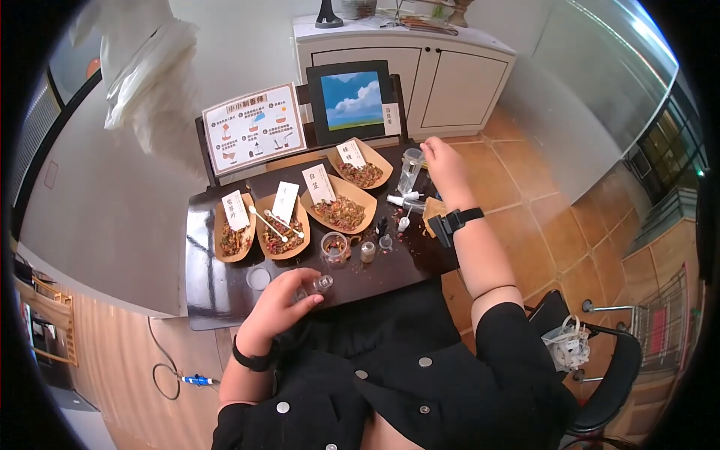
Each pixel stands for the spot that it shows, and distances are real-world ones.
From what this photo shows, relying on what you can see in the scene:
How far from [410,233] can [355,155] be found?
10.40 inches

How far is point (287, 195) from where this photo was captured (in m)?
0.542

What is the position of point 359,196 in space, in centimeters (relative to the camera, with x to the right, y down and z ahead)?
(-0.6, -7.3, 57.0)

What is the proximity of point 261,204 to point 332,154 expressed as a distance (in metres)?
0.237

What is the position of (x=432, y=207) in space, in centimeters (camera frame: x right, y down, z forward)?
(18.1, -4.8, 57.0)

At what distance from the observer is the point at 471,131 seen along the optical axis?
62.20 inches

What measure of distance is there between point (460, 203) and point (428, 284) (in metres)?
0.220

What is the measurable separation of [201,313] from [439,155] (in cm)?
63.9

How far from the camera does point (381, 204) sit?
23.18 inches

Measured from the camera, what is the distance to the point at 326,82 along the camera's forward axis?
1.885 feet

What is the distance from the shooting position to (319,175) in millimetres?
561

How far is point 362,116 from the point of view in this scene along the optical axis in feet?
2.103

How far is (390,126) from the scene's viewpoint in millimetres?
669

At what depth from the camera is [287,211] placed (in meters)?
0.539

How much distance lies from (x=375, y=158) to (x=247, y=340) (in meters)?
0.530

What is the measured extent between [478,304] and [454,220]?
0.527ft

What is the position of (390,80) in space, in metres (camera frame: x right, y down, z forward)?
(0.091, -0.453, 0.611)

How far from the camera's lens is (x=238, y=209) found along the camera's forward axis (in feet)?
1.755
